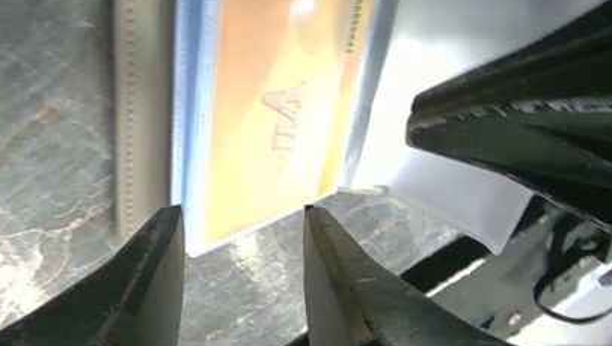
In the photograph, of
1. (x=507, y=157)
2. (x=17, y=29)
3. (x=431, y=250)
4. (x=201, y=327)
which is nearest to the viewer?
(x=17, y=29)

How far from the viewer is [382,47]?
0.20 meters

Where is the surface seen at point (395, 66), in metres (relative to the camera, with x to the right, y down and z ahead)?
(0.028, -0.034, 0.210)

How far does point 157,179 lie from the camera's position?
199 mm

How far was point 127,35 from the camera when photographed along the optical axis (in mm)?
162

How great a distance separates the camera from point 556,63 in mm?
152

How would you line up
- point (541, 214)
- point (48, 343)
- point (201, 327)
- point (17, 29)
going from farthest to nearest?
point (541, 214), point (201, 327), point (17, 29), point (48, 343)

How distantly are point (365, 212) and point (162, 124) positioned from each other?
0.11 m

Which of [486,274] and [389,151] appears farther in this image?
[486,274]

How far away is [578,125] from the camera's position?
156 mm

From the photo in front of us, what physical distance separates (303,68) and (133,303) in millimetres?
108

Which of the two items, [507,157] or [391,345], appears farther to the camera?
[507,157]

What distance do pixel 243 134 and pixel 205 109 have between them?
1.7 cm

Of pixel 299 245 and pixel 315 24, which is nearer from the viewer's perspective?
pixel 315 24

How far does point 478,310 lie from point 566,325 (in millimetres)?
139

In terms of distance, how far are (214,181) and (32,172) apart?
5.1 cm

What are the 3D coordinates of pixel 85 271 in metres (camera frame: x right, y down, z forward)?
(-0.071, 0.032, 0.207)

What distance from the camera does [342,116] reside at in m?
0.21

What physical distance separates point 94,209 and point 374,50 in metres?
0.10

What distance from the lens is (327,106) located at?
20.0 centimetres

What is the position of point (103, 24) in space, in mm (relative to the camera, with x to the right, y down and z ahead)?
(-51, -37, 158)

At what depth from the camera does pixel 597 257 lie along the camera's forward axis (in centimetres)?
41.4

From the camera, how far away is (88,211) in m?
0.19
